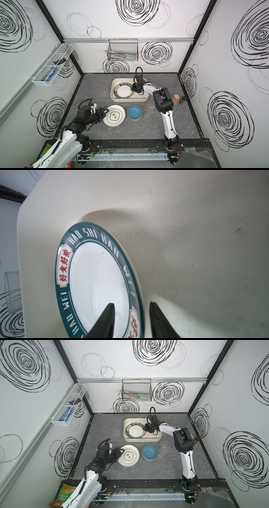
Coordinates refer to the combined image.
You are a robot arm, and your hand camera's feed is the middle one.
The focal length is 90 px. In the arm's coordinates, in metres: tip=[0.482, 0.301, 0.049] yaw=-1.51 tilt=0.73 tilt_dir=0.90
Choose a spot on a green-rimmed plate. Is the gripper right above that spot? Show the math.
Green-rimmed plate: pixel (99, 274)
Going straight down, the gripper lands at: (133, 304)
Offset right in the image ≈ -0.068 m
Offset up in the image ≈ 0.019 m
Image right, in the arm's axes = (cos(yaw), sin(yaw)) = (cos(-1.51), sin(-1.51)) = (0.061, -0.998)
Image up, in the arm's axes = (-sin(yaw), cos(yaw)) = (0.998, 0.061)
Move = offset right × image right + offset up × image up = -0.068 × (0.061, -0.998) + 0.019 × (0.998, 0.061) = (0.015, 0.069) m
Goal = tip + move = (0.482, 0.301) + (0.015, 0.069) = (0.497, 0.370) m
Length of the move = √(0.015² + 0.069²) = 0.071 m
Lined up (within 0.02 m)? 0.071 ≥ 0.02, so no
